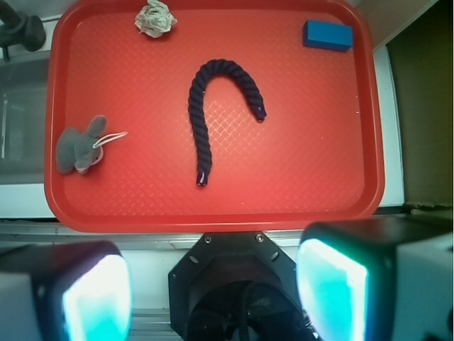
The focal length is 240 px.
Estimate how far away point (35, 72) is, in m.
0.298
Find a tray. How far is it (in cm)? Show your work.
Position in the image: (212, 209)
Opposite edges: (47, 116), (379, 116)
Span in the image = 379 - 47 = 332 px
Actual span ≈ 41.0 cm
Distance = focal length × actual span / span in the image = 240 × 41.0 / 332 = 29.6 cm
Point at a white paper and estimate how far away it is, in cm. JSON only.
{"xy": [156, 19], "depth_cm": 26.7}
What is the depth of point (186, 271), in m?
0.256
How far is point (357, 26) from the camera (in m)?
0.291
